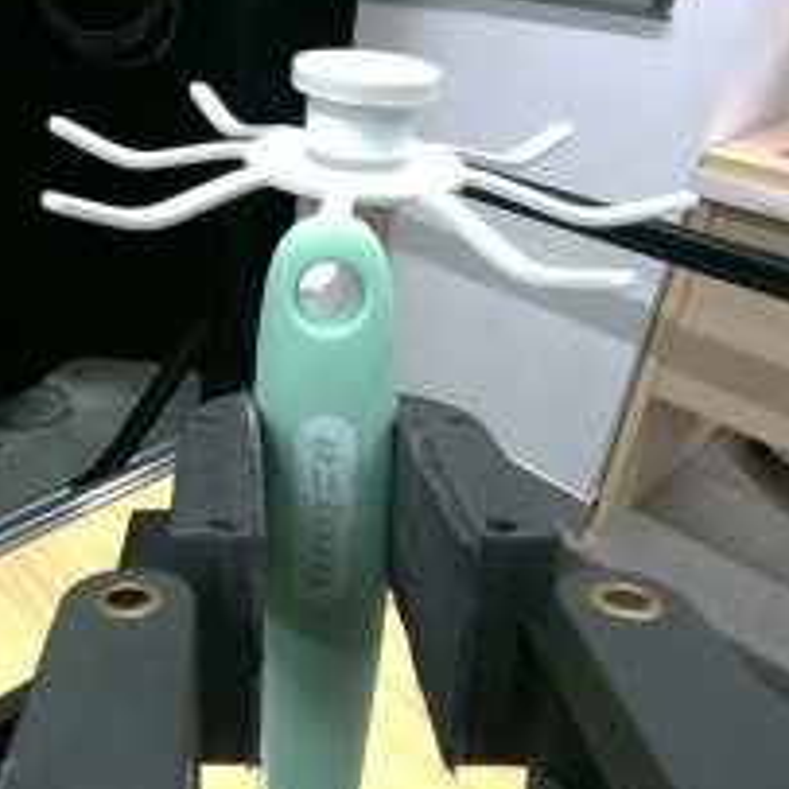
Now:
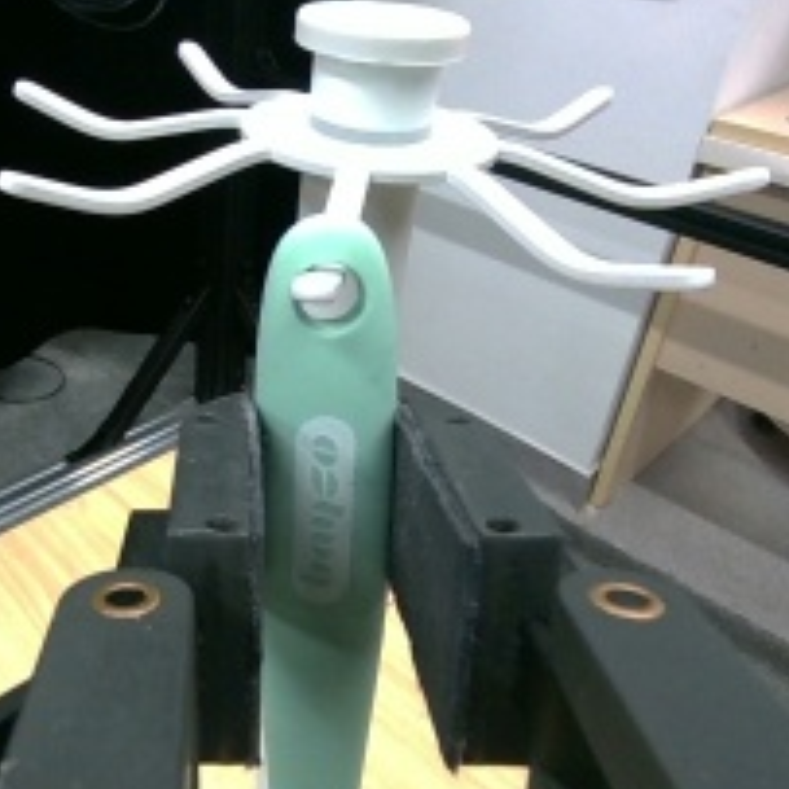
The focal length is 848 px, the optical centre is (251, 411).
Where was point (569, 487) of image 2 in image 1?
[569, 515]
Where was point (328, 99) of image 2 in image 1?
[320, 133]
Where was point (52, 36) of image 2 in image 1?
[58, 72]
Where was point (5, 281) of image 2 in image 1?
[13, 309]
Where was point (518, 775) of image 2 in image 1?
[515, 780]
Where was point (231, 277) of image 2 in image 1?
[234, 306]
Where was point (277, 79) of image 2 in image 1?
[278, 114]
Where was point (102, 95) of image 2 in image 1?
[120, 128]
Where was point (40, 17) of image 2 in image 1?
[50, 53]
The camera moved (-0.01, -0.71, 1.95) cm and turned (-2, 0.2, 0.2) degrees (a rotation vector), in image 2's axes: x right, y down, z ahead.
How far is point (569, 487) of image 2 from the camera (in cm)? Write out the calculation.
Match in image 1: (569, 515)
Lens distortion: small
Without the rotation = (569, 515) rotated by (2, -0.2, -0.2) degrees = (565, 484)
Shift in x = 565 − 569 = -4 px, too small to triangulate
Estimated depth ≈ 162.2 cm
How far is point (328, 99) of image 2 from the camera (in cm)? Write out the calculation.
Match in image 1: (320, 133)
Lens distortion: small
Without the rotation = (320, 133) rotated by (2, -0.2, -0.2) degrees = (317, 100)
Shift in x = 317 − 328 = -11 px
Pixels from centre = 317 − 251 = 66 px
Depth = (focal length × move right − pixels from centre × move ahead) / shift = (848 × (-0.01) − 66 × 1.95) / (-11) = (-8.48 − 128.7) / (-11) = -137.18 / (-11) = 12.5 cm
